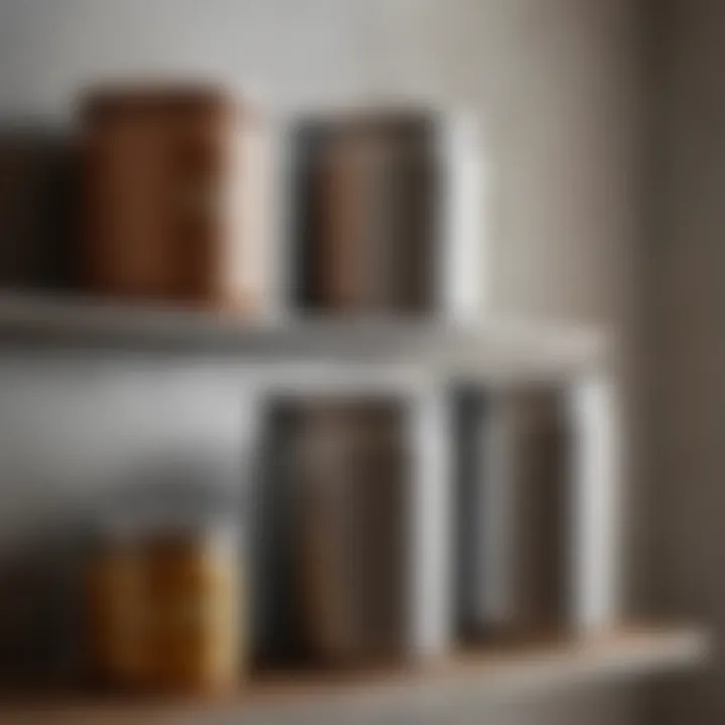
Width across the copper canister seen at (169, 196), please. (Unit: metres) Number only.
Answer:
0.12
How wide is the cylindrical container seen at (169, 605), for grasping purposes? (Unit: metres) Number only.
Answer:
0.10
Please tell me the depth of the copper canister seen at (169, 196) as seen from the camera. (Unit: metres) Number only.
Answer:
1.68
